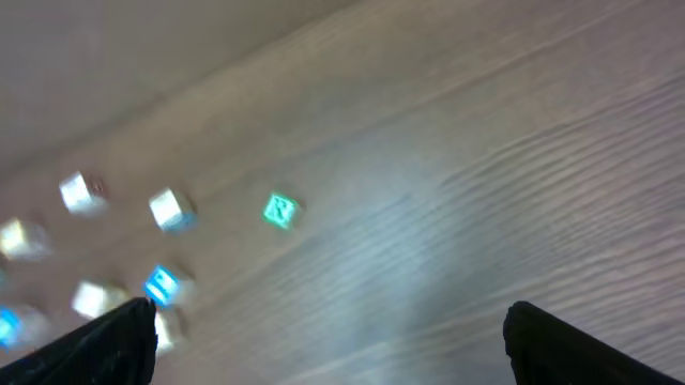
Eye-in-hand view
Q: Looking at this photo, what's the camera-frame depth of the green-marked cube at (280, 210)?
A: About 345 millimeters
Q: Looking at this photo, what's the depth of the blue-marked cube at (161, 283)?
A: About 347 millimeters
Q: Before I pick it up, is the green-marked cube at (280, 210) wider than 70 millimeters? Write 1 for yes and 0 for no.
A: 0
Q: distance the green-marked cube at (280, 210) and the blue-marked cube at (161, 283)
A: About 143 millimeters
